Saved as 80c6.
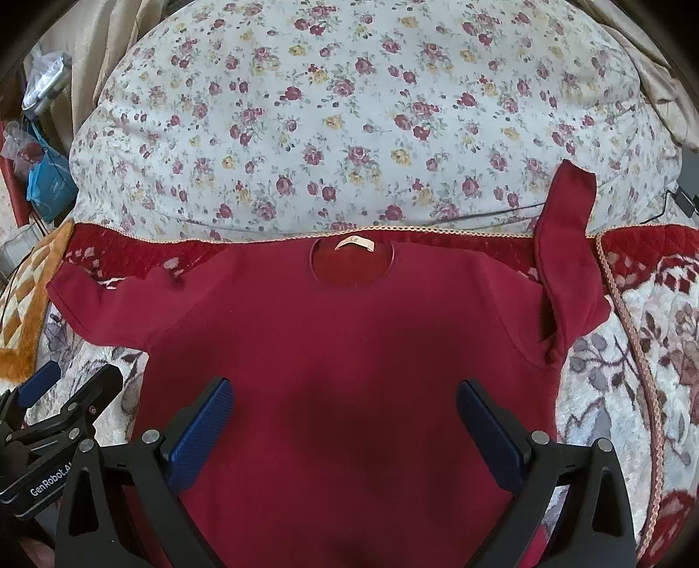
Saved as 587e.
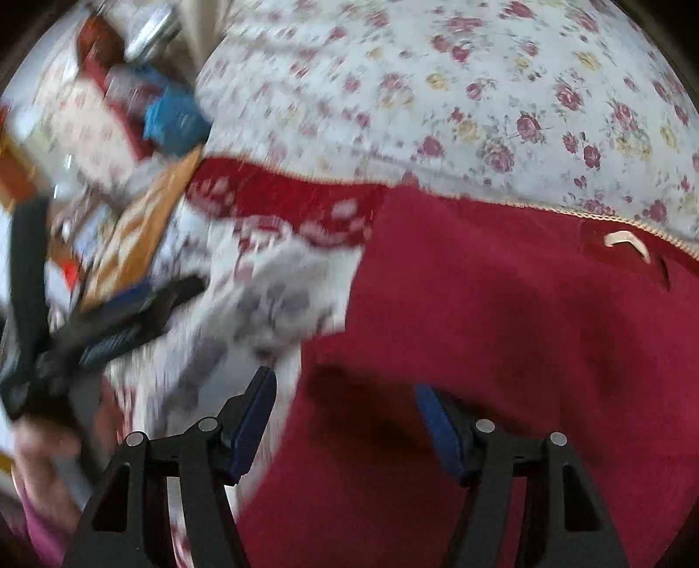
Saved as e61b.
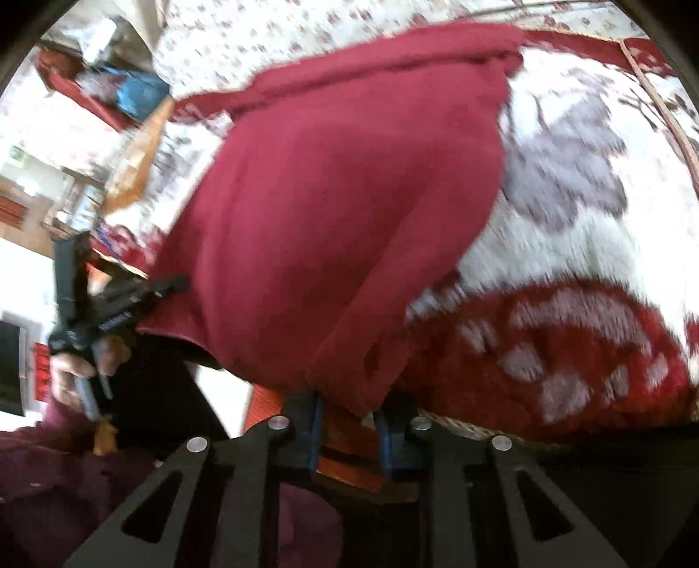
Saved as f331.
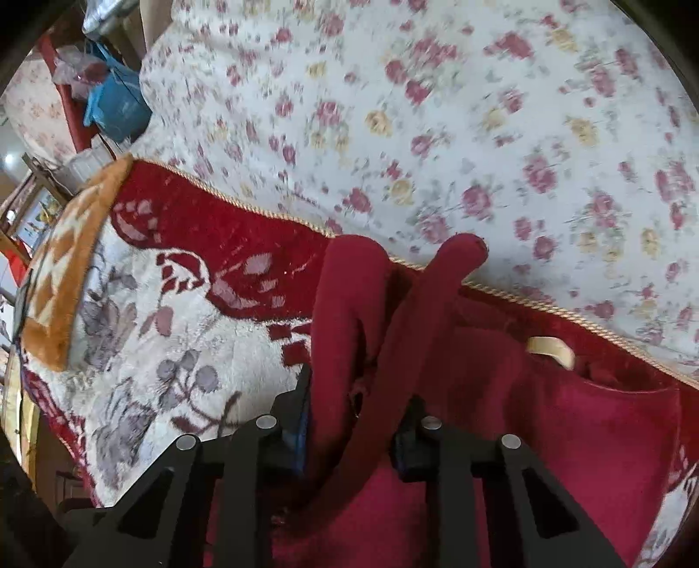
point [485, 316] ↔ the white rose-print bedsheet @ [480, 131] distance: 14.8 centimeters
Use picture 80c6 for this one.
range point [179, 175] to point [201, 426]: 45.8 centimeters
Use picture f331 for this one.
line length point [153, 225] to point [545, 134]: 46.9 centimeters
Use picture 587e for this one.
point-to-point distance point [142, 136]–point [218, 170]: 59.1 centimeters
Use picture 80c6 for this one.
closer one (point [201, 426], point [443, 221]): Point [201, 426]
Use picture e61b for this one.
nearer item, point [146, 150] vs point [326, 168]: Point [326, 168]
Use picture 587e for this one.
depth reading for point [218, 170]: 38.6 centimeters
